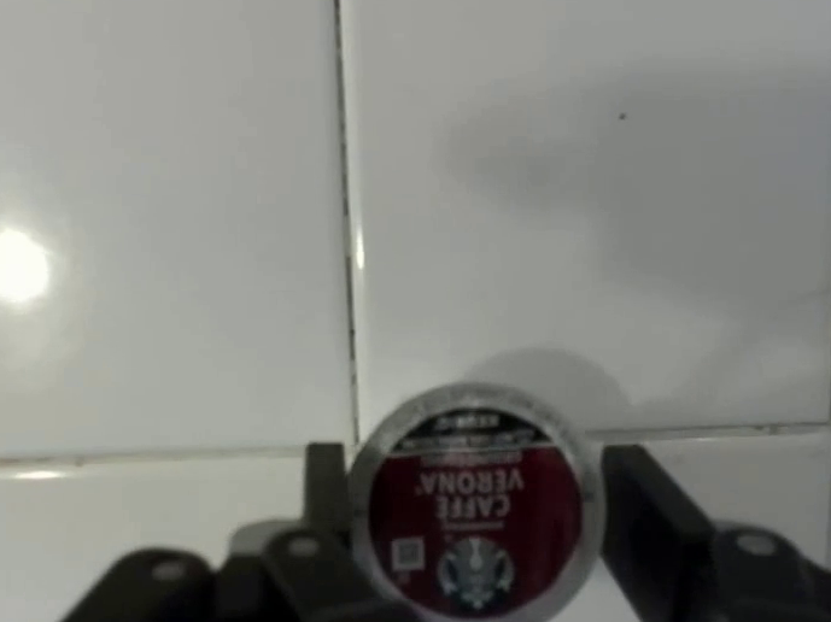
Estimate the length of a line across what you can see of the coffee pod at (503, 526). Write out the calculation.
Physical size ≈ 5.0 cm
Opposite edges: (379, 425), (579, 588)
Apparent size = √((579 − 379)² + (588 − 425)²) = 258 px
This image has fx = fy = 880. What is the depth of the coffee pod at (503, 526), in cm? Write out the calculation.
Depth = focal length × physical size ÷ apparent size = 880 × 5.0 ÷ 258 = 17.1 cm
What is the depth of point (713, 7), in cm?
19.6
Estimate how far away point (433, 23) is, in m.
0.199
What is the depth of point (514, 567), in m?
0.170
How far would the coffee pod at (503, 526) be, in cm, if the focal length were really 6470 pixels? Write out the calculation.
Depth = focal length × physical size ÷ apparent size = 6470 × 5.0 ÷ 258 = 125.4 cm
